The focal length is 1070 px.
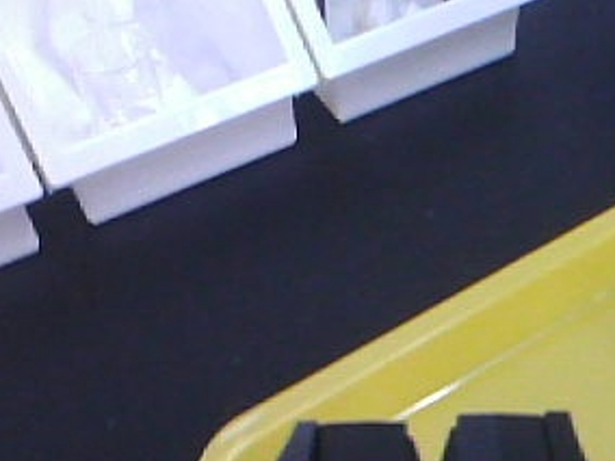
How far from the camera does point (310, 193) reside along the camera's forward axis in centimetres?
61.5

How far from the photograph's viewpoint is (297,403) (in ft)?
1.536

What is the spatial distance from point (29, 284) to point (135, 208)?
7.2cm

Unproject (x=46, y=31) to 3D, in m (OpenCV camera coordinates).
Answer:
(-0.173, -0.133, 0.744)

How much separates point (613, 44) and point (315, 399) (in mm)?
345

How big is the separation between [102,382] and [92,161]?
4.54 inches

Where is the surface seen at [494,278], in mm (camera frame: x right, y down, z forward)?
(89, 23, 502)

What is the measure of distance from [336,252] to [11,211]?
0.559 feet

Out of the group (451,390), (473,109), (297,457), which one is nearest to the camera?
(297,457)

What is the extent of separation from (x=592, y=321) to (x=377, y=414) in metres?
0.116

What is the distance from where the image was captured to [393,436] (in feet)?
0.375

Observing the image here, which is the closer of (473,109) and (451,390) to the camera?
(451,390)

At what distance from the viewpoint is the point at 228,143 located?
0.622 metres

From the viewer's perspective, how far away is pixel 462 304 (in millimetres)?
494

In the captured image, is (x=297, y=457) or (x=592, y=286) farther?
(x=592, y=286)

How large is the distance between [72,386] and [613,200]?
298 millimetres

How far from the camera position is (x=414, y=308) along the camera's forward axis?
0.538 m

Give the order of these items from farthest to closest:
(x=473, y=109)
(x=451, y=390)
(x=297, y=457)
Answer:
1. (x=473, y=109)
2. (x=451, y=390)
3. (x=297, y=457)

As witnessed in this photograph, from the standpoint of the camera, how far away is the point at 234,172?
638 mm

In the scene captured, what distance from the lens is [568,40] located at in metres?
0.687

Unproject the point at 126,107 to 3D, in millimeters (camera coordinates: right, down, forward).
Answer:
(-113, -78, 696)

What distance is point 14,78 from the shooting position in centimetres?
56.1
